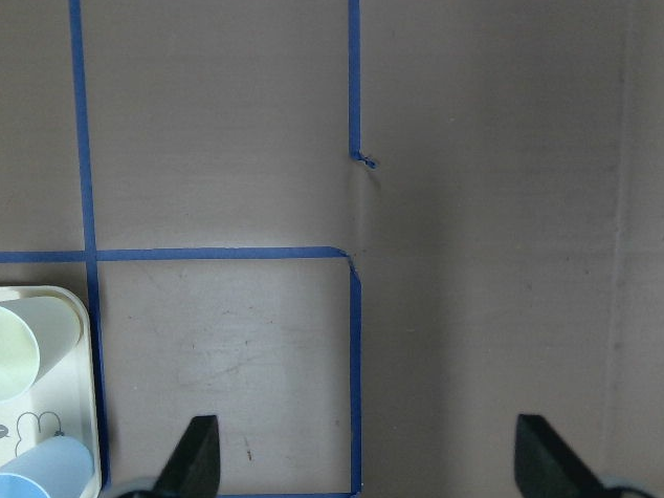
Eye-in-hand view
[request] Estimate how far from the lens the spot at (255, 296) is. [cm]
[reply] 44.8
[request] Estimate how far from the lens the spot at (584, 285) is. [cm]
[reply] 44.7
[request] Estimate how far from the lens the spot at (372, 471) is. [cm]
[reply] 46.7
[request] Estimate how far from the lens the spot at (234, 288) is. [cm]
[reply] 44.7
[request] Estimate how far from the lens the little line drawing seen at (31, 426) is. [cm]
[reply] 46.2
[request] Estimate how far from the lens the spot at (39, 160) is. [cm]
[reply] 43.3
